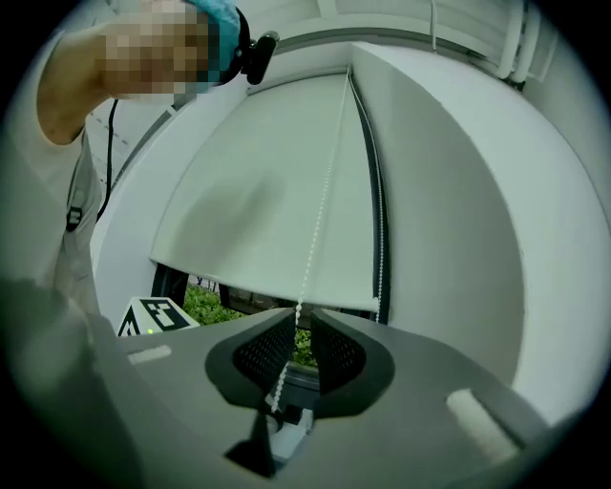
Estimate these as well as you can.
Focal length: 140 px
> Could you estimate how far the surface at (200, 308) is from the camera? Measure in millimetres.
Looks like 729 millimetres.
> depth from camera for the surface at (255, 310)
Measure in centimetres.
Around 63.1 centimetres.
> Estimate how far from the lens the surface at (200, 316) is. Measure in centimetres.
Somewhere near 66.4 centimetres.
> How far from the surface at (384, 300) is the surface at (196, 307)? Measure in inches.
39.5 inches or so.
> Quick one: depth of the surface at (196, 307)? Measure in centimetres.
Maybe 72.0 centimetres.
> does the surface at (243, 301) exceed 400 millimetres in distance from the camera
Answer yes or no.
yes
